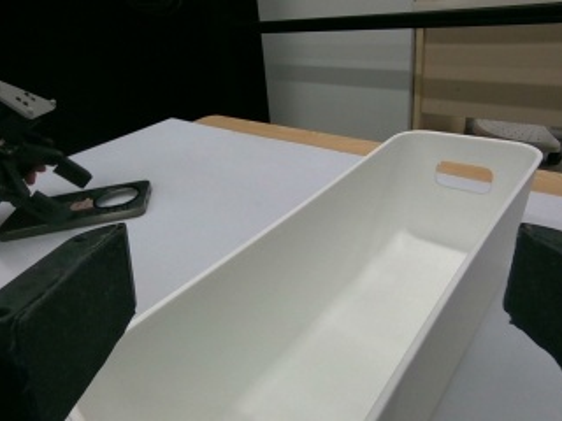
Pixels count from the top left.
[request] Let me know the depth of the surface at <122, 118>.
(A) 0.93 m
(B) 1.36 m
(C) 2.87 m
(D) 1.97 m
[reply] (B)
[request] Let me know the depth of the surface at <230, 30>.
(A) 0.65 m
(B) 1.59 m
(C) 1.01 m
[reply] (B)
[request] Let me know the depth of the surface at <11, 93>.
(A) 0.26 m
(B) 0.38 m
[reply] (B)
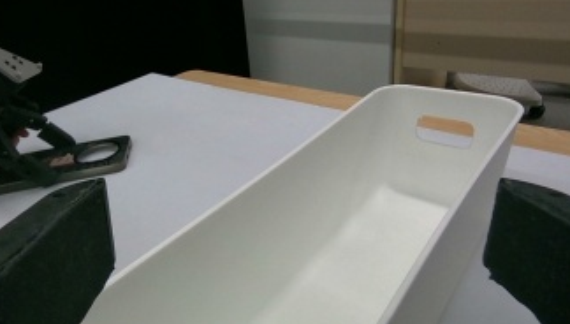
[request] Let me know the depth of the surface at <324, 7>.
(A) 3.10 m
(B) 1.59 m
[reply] (B)
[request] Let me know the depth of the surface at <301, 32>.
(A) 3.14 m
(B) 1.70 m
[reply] (B)
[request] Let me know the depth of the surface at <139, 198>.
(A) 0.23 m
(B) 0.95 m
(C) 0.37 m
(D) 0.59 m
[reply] (C)
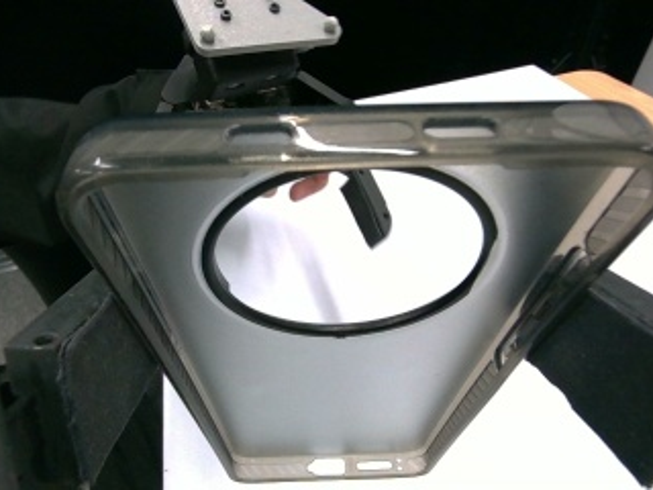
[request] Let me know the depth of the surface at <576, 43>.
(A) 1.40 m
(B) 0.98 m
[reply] (A)
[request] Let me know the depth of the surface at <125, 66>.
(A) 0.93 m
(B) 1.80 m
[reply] (A)
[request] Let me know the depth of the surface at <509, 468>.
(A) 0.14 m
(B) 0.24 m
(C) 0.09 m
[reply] (B)
